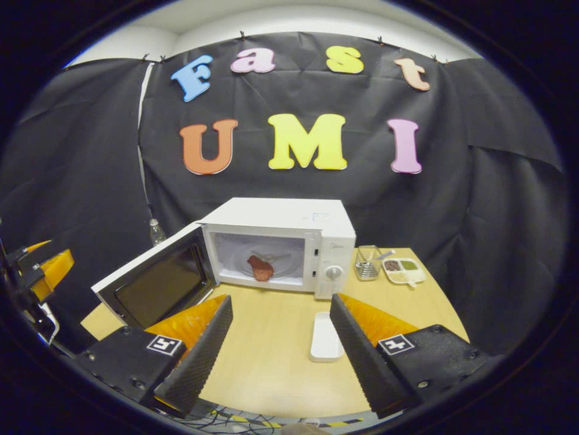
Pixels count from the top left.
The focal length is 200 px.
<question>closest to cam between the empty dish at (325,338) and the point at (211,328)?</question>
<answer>In the comparison between the empty dish at (325,338) and the point at (211,328), the closer to the camera is the point at (211,328).</answer>
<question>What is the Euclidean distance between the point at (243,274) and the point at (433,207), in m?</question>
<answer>A string stretched from the point at (243,274) to the point at (433,207) would measure 1.004 meters.</answer>
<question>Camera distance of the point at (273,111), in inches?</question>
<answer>The point at (273,111) lies at roughly 32.1 inches from the camera.</answer>
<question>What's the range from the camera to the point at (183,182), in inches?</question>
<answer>Measured from the camera, the point at (183,182) is 36.7 inches away.</answer>
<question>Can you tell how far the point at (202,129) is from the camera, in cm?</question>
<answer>From the viewpoint of this photo, the point at (202,129) is 83.7 centimeters away.</answer>
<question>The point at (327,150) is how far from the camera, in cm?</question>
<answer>Looking through the camera, the point at (327,150) is about 86.0 centimeters away.</answer>
